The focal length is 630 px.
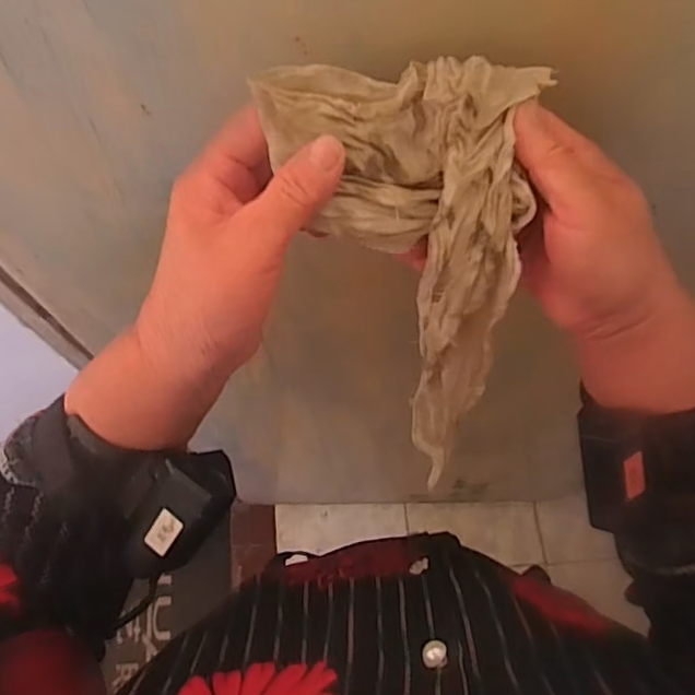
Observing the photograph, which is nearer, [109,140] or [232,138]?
[232,138]

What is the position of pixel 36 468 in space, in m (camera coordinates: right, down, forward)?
(-0.145, 0.056, 0.292)

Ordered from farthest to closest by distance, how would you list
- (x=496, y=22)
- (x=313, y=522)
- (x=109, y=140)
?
(x=313, y=522) > (x=109, y=140) > (x=496, y=22)

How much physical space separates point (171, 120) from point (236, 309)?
15.1 centimetres

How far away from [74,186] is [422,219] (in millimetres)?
243

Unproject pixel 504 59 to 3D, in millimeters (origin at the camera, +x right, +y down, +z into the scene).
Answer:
(81, -149, 325)

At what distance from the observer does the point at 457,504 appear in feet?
4.71

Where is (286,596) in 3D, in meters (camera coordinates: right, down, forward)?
(-0.034, 0.138, 0.347)

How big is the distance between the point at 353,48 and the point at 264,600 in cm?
29.6

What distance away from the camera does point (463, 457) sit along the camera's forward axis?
1.28 meters

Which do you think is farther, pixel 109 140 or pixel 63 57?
pixel 109 140

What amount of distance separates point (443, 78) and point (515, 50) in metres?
0.08

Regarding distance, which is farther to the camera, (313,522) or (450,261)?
(313,522)

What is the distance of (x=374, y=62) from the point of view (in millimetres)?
320

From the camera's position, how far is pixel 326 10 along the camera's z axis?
295 mm

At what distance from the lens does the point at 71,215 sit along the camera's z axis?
432 millimetres

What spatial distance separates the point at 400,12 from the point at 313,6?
0.04 meters

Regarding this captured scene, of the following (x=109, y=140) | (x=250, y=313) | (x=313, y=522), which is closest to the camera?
(x=250, y=313)

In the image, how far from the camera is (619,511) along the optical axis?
32.9 cm

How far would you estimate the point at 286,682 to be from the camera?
0.28m

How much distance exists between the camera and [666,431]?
32.0 cm

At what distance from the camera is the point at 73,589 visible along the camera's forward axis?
317 mm

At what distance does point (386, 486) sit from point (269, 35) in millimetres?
1147
